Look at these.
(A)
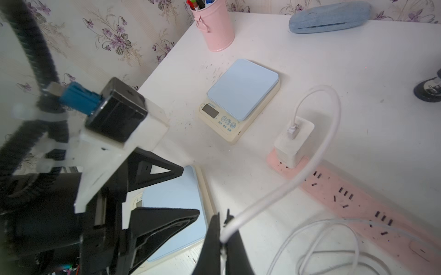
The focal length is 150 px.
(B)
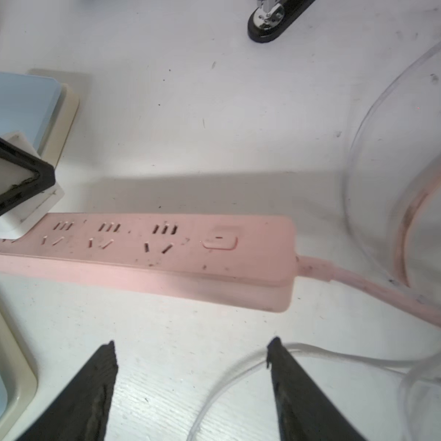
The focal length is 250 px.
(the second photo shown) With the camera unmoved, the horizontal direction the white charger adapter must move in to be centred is right.
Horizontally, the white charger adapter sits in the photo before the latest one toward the right.
